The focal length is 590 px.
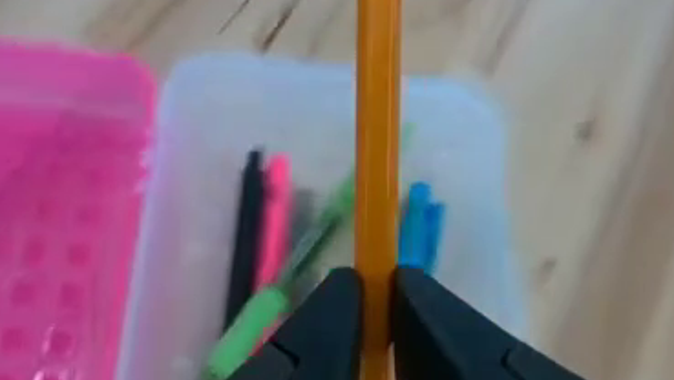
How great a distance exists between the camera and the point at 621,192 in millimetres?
275

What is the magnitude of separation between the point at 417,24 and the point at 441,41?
1.5 cm

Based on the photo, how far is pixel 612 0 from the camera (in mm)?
324

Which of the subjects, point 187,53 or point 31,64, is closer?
point 31,64

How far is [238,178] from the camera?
0.241 meters

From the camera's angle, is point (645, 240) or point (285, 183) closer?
point (285, 183)

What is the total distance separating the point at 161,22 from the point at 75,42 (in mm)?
40

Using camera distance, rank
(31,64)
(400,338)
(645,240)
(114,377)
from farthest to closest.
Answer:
(645,240) → (31,64) → (114,377) → (400,338)

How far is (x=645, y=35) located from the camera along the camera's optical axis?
1.040 ft

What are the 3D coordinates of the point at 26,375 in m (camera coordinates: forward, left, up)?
(0.205, 0.110, -0.066)

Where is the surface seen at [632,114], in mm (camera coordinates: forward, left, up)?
(294, -146, 37)

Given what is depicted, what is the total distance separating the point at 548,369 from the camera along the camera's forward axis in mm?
68

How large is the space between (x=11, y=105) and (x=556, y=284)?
24.0 centimetres

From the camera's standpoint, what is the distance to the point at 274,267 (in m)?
0.222

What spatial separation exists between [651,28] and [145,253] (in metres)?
0.285

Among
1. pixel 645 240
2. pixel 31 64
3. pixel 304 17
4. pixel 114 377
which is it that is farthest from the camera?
pixel 304 17

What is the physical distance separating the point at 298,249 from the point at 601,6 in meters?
0.220

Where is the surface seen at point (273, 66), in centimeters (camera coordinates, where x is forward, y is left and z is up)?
(23.4, 2.5, 4.9)

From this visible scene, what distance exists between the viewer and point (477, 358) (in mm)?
70

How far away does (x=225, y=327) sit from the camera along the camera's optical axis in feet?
0.703

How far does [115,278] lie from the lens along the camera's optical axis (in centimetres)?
22.4

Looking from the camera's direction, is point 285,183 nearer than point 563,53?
Yes

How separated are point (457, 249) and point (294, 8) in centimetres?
14.2
